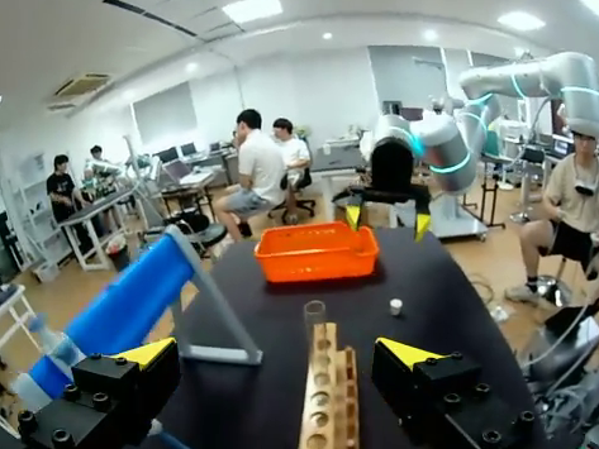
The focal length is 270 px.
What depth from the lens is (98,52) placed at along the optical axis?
1.954 m

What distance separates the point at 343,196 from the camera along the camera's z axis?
2.796 metres

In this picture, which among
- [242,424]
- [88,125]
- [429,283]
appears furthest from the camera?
[88,125]

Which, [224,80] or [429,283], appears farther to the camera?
[224,80]

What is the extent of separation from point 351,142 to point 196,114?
3582 millimetres

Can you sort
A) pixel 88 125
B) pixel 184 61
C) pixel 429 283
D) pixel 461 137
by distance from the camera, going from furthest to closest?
pixel 88 125
pixel 184 61
pixel 429 283
pixel 461 137

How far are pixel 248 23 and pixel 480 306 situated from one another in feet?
12.696

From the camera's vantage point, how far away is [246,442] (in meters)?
0.282

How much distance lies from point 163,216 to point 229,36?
2.718 m

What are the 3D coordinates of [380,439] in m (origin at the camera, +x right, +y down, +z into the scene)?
(0.119, 0.285, 0.264)

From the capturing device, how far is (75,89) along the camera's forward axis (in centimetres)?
250.6

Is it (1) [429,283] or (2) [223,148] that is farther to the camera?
(2) [223,148]

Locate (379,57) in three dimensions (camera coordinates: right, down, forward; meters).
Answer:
(1.675, -3.380, 4.508)

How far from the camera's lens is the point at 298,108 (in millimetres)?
4992

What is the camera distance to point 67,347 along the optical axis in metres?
0.122

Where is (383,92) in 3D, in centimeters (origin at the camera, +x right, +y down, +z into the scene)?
(173.4, -267.7, 481.8)

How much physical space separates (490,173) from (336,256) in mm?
4744

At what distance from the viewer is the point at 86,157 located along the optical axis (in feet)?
13.018

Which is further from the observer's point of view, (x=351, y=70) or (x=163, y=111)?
(x=163, y=111)

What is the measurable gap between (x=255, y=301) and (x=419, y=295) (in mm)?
376

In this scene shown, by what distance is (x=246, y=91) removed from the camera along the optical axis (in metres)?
4.914

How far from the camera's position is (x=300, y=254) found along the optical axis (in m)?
0.614

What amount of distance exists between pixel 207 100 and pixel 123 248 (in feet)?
12.699
